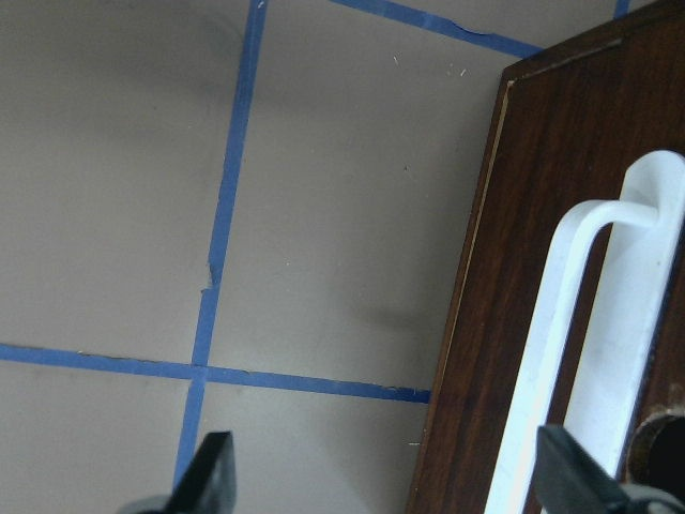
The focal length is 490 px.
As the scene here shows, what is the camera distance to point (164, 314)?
1.003 ft

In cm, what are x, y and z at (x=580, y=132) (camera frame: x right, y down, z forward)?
(11.4, -6.0, 24.2)

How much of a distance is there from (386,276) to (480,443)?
11.7cm

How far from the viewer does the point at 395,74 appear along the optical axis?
0.314 meters

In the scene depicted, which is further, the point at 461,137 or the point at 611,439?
the point at 461,137

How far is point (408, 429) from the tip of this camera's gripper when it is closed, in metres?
0.208

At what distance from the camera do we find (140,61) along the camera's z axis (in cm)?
28.2

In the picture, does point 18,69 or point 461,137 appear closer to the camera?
point 18,69

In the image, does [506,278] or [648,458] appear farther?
[506,278]

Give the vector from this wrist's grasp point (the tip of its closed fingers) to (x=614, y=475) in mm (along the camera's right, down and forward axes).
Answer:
(82, 17, 12)

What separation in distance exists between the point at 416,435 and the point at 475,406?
0.080 m

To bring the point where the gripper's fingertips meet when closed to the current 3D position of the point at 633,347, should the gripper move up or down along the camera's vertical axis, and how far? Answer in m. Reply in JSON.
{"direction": "up", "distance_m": 0.027}

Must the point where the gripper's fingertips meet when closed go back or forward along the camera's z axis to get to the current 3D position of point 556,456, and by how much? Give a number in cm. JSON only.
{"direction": "back", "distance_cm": 2.8}

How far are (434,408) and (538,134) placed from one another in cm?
19.2

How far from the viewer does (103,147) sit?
285 millimetres

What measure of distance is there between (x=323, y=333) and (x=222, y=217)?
0.100m

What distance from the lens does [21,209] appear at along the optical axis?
0.281 m

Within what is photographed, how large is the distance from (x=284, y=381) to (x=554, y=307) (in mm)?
203

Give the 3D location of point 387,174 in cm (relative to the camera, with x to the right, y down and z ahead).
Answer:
(2.6, -5.2, 32.3)

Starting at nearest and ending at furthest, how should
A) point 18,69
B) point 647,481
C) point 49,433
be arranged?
1. point 647,481
2. point 18,69
3. point 49,433

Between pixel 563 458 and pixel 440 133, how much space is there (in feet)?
0.784

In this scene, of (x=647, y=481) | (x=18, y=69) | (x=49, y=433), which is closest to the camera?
(x=647, y=481)

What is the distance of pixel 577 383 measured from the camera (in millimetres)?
193

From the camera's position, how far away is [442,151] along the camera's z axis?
32.8cm

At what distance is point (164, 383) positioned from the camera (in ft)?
1.023

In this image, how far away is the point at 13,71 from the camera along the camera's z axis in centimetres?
27.0

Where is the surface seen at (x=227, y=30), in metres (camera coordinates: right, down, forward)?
(-0.071, -0.131, 0.290)
